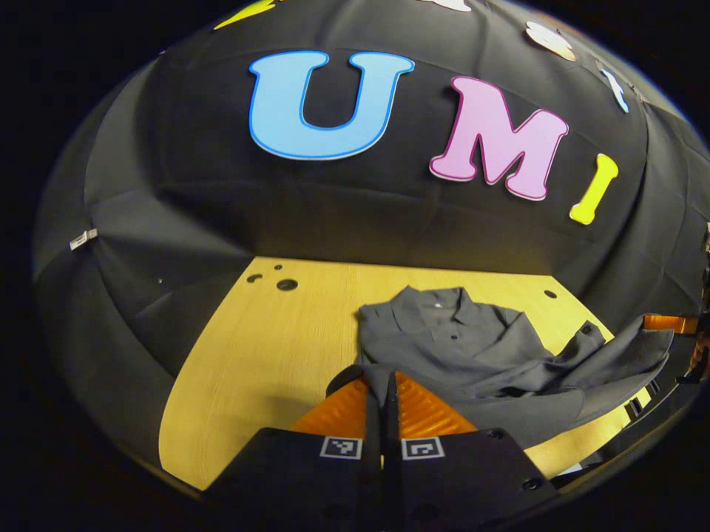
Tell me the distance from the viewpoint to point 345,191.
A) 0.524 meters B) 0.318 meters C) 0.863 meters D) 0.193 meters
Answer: A)
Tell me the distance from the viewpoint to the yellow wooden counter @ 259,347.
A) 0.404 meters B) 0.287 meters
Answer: A)
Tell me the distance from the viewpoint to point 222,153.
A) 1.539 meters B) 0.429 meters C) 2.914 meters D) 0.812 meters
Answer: B)
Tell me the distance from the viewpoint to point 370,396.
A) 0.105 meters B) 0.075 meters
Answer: A)
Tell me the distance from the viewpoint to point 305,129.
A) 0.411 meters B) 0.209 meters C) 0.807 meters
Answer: A)
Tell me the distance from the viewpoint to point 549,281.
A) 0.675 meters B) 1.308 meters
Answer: A)
